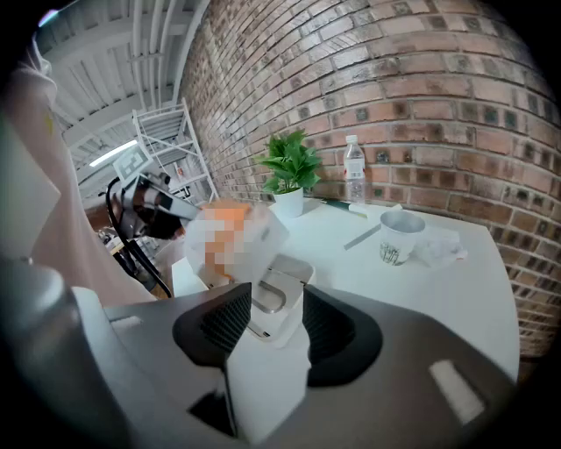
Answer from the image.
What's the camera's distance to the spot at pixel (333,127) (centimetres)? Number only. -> 36.0
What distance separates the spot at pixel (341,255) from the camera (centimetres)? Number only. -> 25.6
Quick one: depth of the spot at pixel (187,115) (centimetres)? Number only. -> 114.1
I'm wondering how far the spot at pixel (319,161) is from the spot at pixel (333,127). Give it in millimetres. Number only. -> 151
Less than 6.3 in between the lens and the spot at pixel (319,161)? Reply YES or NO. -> NO
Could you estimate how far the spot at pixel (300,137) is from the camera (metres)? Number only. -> 0.382
